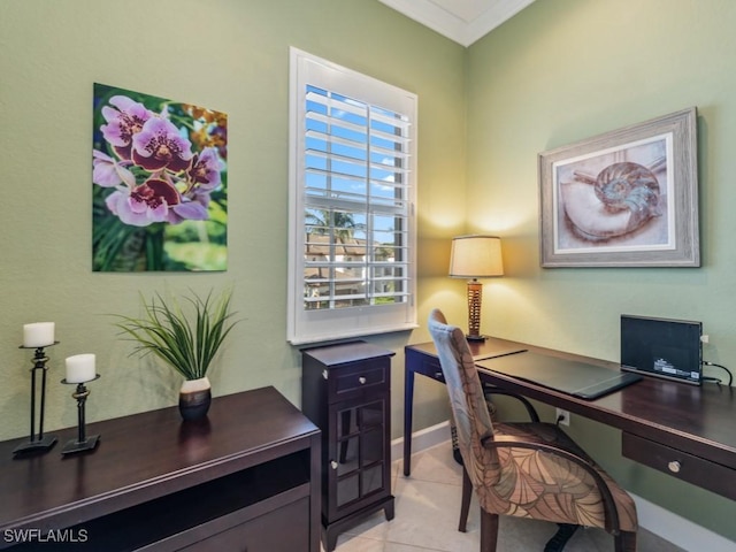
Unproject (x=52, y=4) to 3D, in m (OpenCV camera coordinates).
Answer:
(-1.17, -1.00, 1.25)

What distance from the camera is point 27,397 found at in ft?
3.97

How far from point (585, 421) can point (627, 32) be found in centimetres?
204

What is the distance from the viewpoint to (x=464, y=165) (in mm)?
2537

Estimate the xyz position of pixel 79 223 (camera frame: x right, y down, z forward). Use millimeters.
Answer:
(-1100, -200, 1288)

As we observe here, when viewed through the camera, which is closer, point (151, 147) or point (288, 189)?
point (151, 147)

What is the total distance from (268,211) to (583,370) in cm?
171

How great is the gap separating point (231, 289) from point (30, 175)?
81 centimetres

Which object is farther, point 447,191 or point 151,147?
point 447,191

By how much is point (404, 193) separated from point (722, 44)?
1.54 meters

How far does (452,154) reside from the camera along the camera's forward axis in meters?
2.46

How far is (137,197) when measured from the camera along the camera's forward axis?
1.38m

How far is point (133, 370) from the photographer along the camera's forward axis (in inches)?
54.7

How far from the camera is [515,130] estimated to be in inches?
87.2

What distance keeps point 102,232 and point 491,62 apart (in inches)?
100

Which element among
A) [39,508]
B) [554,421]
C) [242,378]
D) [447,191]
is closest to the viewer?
[39,508]

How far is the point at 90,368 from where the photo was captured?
43.4 inches

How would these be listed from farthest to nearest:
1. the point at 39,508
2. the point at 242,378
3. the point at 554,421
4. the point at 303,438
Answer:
1. the point at 554,421
2. the point at 242,378
3. the point at 303,438
4. the point at 39,508

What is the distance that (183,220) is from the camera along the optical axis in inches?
58.3

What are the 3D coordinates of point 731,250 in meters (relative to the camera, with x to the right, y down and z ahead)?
(1.50, -0.11, 1.39)

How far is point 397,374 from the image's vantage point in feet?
7.12

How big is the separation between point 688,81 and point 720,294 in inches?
37.6

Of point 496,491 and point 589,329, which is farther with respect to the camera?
point 589,329
